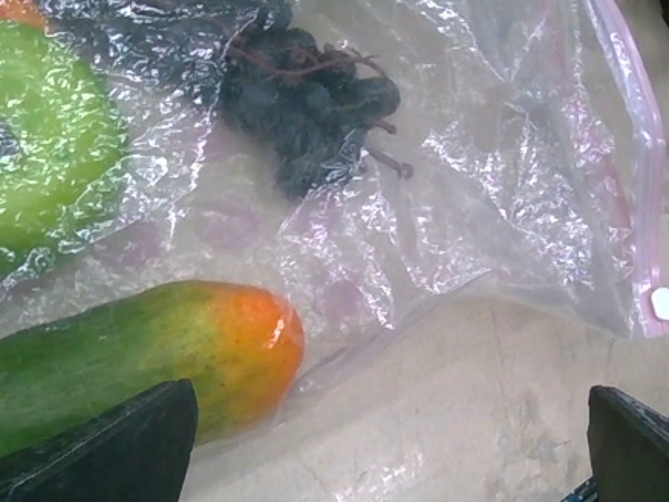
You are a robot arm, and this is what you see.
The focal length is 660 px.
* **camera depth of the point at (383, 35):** 33.8 cm
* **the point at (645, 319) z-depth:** 29.8 cm
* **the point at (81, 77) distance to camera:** 21.4 cm
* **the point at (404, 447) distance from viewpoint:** 30.0 cm
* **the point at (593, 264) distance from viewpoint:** 27.9 cm
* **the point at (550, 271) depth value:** 26.7 cm
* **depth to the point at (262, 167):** 30.1 cm
